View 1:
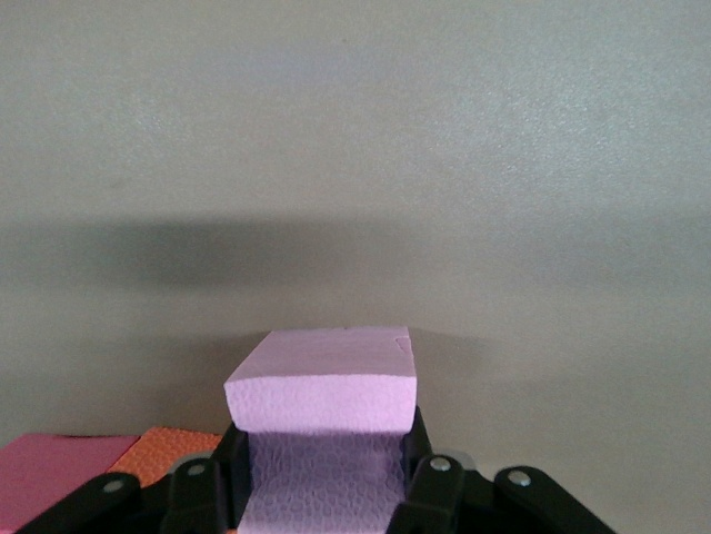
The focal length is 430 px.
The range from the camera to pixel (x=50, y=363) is 199 millimetres.
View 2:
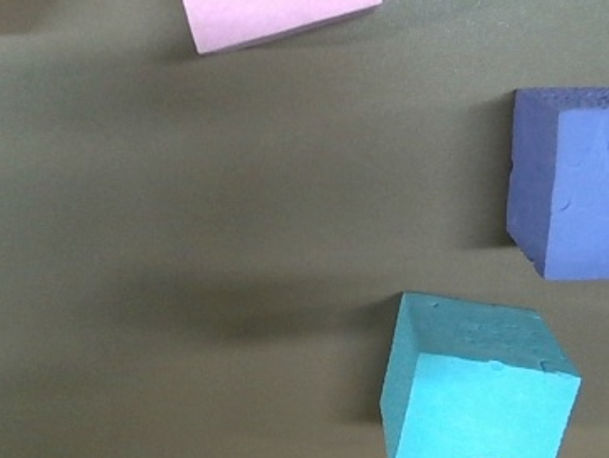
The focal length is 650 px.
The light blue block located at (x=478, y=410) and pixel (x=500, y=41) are 144 millimetres apart.
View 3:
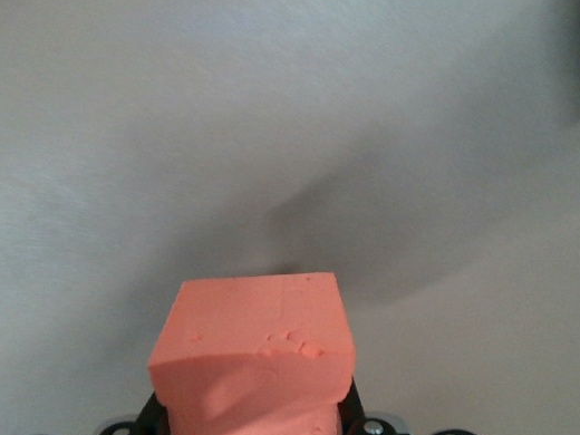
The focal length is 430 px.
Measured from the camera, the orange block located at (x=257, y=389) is 126 millimetres away.
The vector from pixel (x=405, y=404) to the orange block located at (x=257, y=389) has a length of 173 millimetres.
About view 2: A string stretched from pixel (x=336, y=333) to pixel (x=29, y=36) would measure 181 millimetres.
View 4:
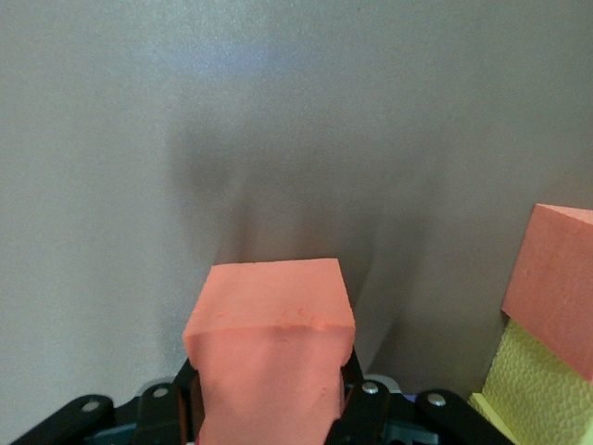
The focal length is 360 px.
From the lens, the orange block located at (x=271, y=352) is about 126 millimetres away.
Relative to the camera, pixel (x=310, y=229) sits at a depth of 176 millimetres.
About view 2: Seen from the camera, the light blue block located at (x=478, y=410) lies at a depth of 240 millimetres.
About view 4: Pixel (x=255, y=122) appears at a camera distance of 158 millimetres.
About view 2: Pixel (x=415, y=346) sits 244 millimetres from the camera.
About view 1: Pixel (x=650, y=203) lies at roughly 174 millimetres from the camera.
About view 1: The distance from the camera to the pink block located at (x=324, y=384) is 134 millimetres.
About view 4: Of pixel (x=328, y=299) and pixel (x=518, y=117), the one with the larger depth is pixel (x=518, y=117).
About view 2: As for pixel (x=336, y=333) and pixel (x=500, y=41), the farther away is pixel (x=336, y=333).
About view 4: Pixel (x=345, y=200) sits 173 millimetres from the camera.
